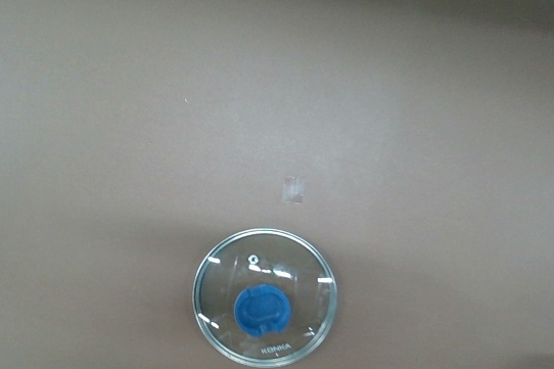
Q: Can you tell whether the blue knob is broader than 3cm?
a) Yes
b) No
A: a)
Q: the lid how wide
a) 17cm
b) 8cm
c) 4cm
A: a)
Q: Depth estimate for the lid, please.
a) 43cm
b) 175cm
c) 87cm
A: a)
